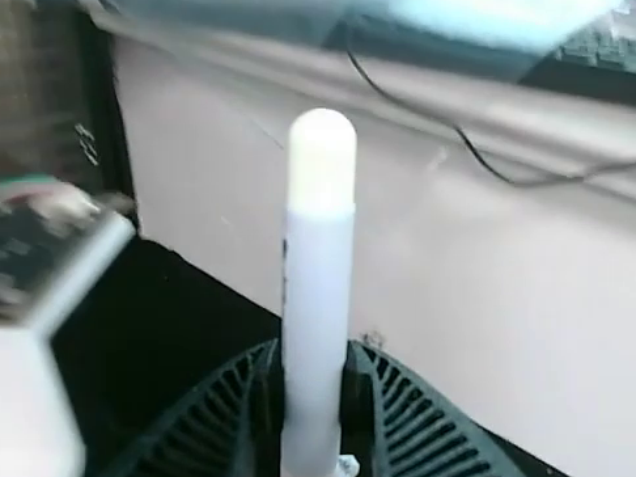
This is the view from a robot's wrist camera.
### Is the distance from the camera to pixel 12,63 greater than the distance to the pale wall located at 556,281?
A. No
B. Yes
B.

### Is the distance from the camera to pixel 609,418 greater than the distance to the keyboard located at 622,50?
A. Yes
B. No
A.

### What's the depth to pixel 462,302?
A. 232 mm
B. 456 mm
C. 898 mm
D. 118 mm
B.

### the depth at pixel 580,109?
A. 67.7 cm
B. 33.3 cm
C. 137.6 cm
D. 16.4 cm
B.

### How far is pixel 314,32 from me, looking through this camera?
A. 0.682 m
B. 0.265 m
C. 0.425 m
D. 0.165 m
C.

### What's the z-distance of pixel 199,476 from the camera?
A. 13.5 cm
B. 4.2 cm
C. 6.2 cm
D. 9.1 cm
D.

